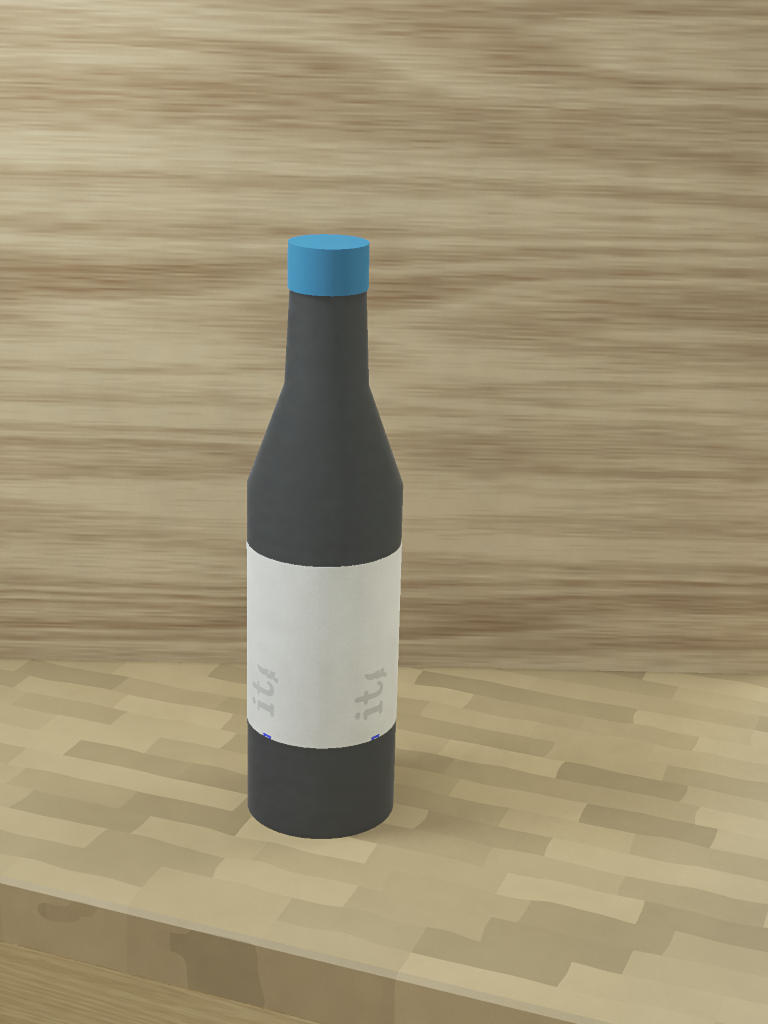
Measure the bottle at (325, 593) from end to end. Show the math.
Actual size: about 23.5 cm
Endpoints: (325, 234), (325, 838)
Size in the image = 838 - 234 = 604 px
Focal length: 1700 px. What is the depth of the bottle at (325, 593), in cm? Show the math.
Distance from the camera = focal length * actual size / size in the image = 1700 * 23.5 / 604 = 66.1 cm
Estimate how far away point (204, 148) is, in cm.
74.2
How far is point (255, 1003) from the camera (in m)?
0.61
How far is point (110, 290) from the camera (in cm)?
76.3
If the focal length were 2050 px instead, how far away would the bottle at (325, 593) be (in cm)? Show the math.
Distance from the camera = focal length * actual size / size in the image = 2050 * 23.5 / 604 = 79.8 cm
